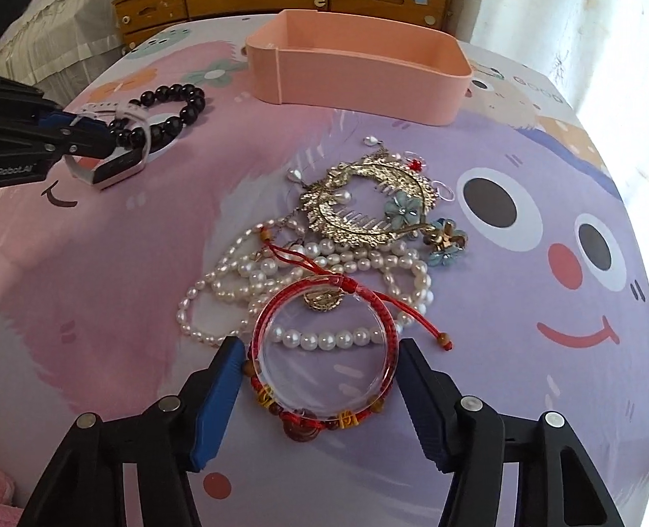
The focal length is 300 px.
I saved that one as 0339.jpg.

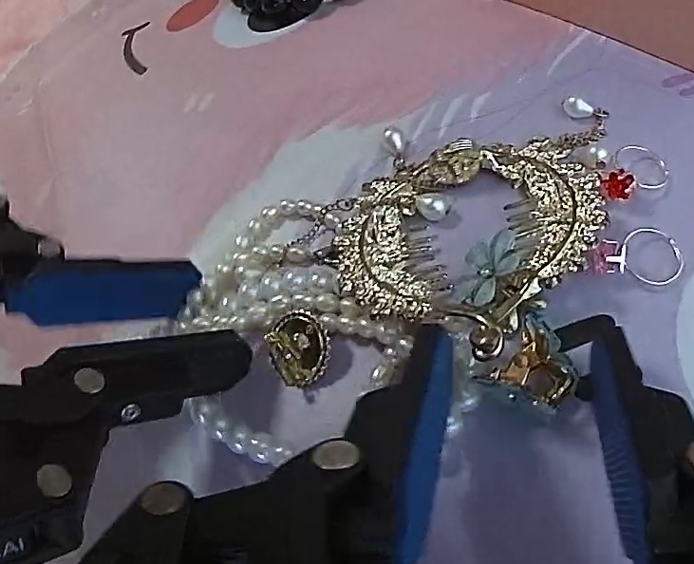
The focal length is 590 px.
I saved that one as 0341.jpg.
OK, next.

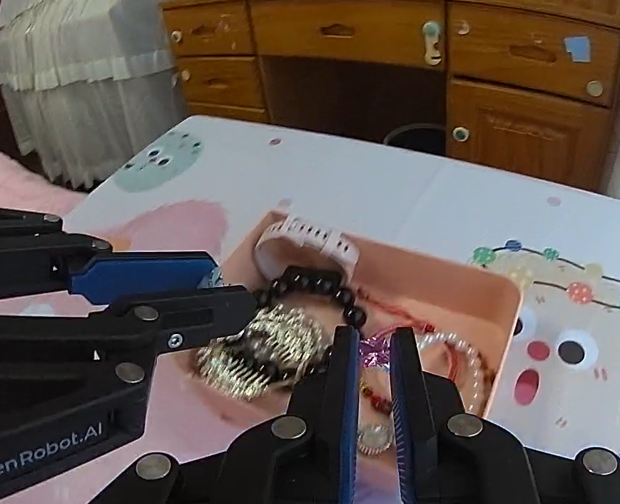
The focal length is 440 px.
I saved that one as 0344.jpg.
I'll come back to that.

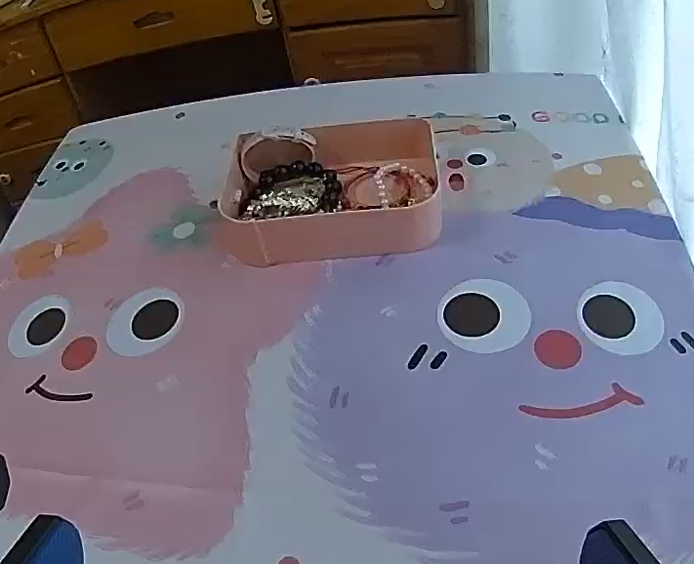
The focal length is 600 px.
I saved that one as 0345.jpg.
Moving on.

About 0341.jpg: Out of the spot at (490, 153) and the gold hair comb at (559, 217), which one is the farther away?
the spot at (490, 153)
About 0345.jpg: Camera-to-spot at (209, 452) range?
about 38.1 cm
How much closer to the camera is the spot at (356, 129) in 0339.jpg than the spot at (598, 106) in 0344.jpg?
46.2 cm
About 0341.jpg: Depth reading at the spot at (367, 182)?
about 17.3 cm
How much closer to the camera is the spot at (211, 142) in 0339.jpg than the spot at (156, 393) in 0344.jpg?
8.2 cm
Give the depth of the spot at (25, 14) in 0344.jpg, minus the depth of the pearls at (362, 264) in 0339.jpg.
136.7 cm
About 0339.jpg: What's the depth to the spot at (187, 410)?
about 6.7 cm
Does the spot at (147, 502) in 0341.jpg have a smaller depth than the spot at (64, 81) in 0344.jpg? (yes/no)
yes
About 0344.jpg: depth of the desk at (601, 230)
about 30.1 cm
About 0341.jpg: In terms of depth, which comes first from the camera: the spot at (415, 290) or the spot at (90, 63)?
the spot at (415, 290)
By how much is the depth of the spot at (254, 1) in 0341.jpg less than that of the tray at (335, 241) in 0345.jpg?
21.1 cm
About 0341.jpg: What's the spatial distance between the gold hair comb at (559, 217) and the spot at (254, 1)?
about 19.9 cm
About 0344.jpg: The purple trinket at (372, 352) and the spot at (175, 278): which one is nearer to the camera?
the spot at (175, 278)
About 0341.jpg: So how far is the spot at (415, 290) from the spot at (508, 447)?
about 4.6 cm
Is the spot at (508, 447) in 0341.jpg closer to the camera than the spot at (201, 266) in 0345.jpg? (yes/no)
yes
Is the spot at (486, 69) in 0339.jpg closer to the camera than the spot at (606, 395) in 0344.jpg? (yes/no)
no
